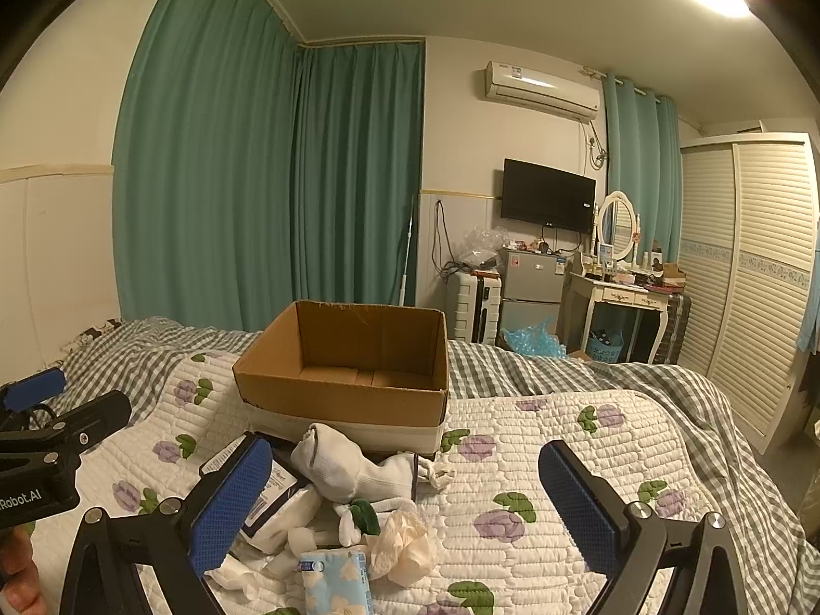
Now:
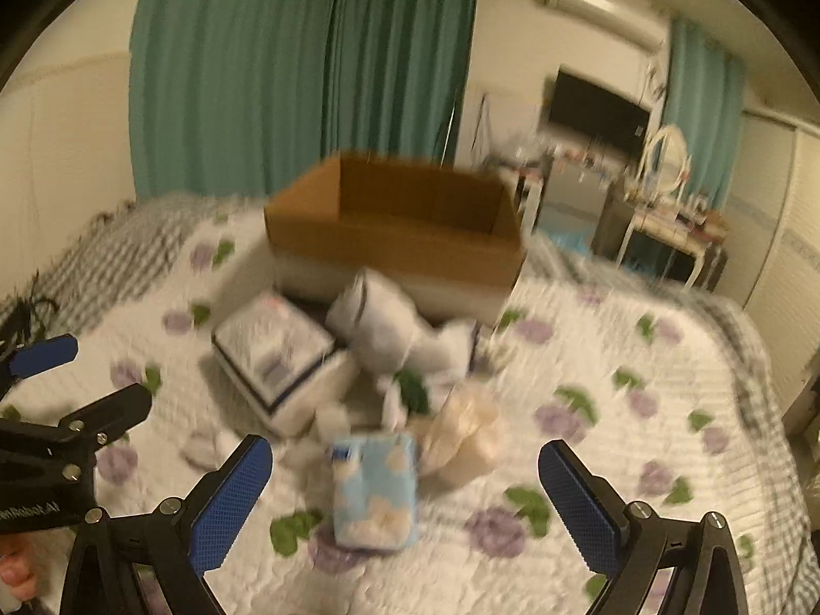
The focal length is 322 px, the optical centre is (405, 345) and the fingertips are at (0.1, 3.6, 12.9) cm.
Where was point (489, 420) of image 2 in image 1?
[418, 535]
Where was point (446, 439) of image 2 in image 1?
[387, 551]
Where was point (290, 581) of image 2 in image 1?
out of view
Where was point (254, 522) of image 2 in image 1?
out of view
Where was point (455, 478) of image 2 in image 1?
[401, 581]
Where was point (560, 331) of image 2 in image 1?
[501, 442]
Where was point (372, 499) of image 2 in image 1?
[334, 599]
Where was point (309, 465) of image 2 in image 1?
[286, 575]
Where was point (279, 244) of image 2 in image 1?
[247, 398]
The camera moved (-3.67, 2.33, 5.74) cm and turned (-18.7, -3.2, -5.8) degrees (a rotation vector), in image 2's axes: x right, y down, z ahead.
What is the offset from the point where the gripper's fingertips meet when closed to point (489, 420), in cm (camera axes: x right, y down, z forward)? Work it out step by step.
Same point in image 1: (418, 535)
Lens distortion: large, but it has little effect on this depth
With the camera's turn undone = (418, 535) rotated by (18.7, 3.2, 5.8) degrees = (421, 414)
Parallax in x = 421 - 489 = -68 px
Pixels from centre = 421 - 405 = 16 px
Depth = (focal length * move right - pixels from centre * move ahead) / parallax = (322 * (-3.67) - 16 * 5.74) / (-68) = (-1181.74 - 91.84) / (-68) = -1273.58 / (-68) = 18.7 cm
Right of the camera: about 5.1 cm
Down from the camera: about 4.5 cm
Offset = (right, down, depth) - fingertips = (5.1, 4.5, 18.7) - (0.1, 3.6, 12.9) = (5.0, 0.9, 5.8) cm
Would the fingertips close on that exact spot? no
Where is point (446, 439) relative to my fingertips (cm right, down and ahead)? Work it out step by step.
Same point in image 1: (387, 551)
Lens distortion: too large to triangulate
Estimated depth: about 18.2 cm
Right of the camera: about 2.4 cm
Down from the camera: about 5.5 cm
Offset = (right, down, depth) - fingertips = (2.4, 5.5, 18.2) - (0.1, 3.6, 12.9) = (2.3, 1.9, 5.3) cm
Would the fingertips close on that exact spot? no
